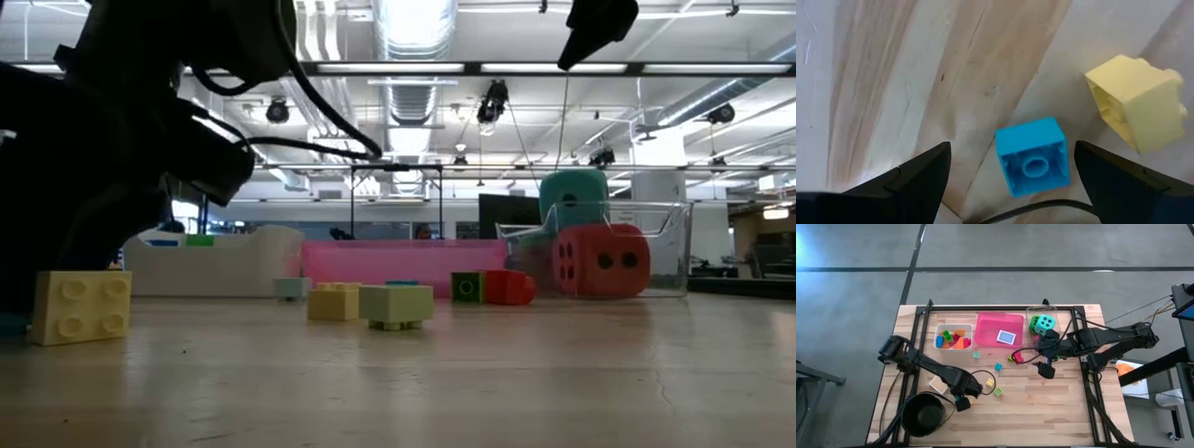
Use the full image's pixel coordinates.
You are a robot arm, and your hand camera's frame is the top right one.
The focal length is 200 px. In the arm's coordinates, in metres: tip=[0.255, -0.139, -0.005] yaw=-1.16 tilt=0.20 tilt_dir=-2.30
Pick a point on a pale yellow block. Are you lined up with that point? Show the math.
Pale yellow block: at (1137, 102)
Spot straight below the gripper: (1015, 149)
Error right in the image ≈ 0.041 m
Error up in the image ≈ 0.038 m
Image right, in the arm's axes = (cos(yaw), sin(yaw)) = (cos(-1.16), sin(-1.16)) = (0.399, -0.917)
Image up, in the arm's axes = (-sin(yaw), cos(yaw)) = (0.917, 0.399)
Move = error right × image right + error up × image up = 0.041 × (0.399, -0.917) + 0.038 × (0.917, 0.399) = (0.051, -0.022) m
New position = tip + move = (0.255, -0.139) + (0.051, -0.022) = (0.306, -0.161) m
Distance to move = √(0.051² + (-0.022)²) = 0.056 m
Lined up (within 0.02 m)? 0.056 ≥ 0.02, so no
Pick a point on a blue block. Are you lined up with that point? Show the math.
Blue block: at (1032, 163)
Spot straight below the gripper: (1015, 149)
Error right in the image ≈ 0.006 m
Error up in the image ≈ 0.002 m
Image right, in the arm's axes = (cos(yaw), sin(yaw)) = (cos(-1.16), sin(-1.16)) = (0.399, -0.917)
Image up, in the arm's axes = (-sin(yaw), cos(yaw)) = (0.917, 0.399)
Move = error right × image right + error up × image up = 0.006 × (0.399, -0.917) + 0.002 × (0.917, 0.399) = (0.004, -0.005) m
New position = tip + move = (0.255, -0.139) + (0.004, -0.005) = (0.259, -0.144) m
Distance to move = √(0.004² + (-0.005)²) = 0.006 m
Lined up (within 0.02 m)? 0.006 < 0.02, so yes
